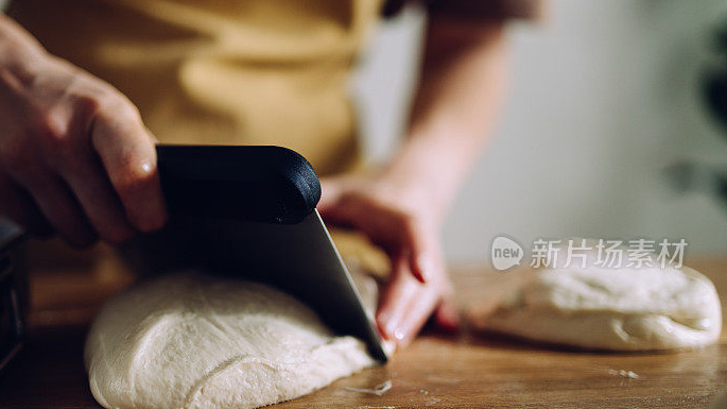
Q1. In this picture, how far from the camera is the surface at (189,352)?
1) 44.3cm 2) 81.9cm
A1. 1

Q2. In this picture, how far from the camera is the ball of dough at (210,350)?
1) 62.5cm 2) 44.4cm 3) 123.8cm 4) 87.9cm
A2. 2

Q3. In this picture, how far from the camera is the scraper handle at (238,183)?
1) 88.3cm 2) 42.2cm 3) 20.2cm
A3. 2

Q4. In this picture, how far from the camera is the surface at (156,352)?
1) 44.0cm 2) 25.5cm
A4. 1

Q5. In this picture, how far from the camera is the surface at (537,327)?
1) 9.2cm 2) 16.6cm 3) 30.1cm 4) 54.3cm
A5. 4

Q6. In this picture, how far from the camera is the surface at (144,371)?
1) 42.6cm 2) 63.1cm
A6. 1

